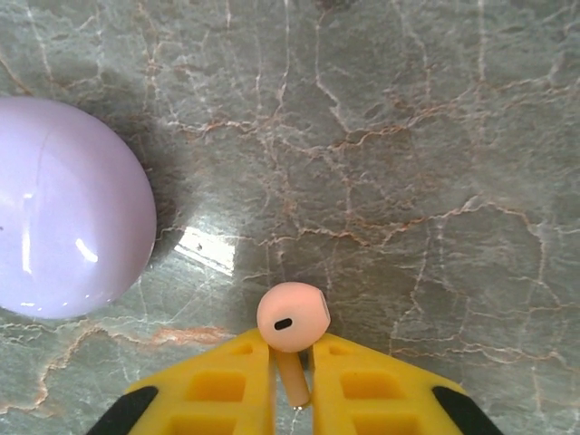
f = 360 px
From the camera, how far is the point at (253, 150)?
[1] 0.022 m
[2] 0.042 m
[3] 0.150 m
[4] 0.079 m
4

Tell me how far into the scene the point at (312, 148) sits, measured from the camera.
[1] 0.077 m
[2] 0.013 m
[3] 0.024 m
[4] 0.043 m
1

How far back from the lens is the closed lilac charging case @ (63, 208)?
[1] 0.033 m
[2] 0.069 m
2

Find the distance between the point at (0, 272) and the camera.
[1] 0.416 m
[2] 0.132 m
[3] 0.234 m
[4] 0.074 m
4

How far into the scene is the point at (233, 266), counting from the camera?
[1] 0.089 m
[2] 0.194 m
1

